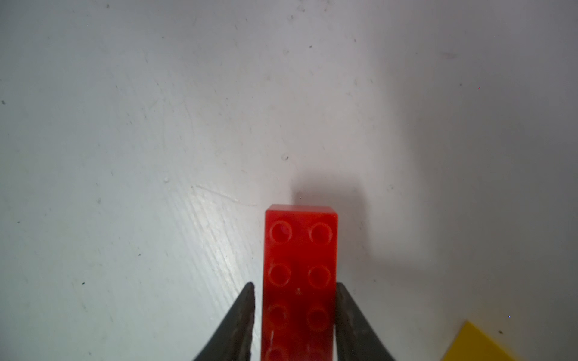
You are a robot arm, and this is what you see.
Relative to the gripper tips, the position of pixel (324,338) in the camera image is lower.
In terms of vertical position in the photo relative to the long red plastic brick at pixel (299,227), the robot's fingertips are further down.
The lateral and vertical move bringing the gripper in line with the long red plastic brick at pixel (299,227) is 0.3 cm right and 3.5 cm up.
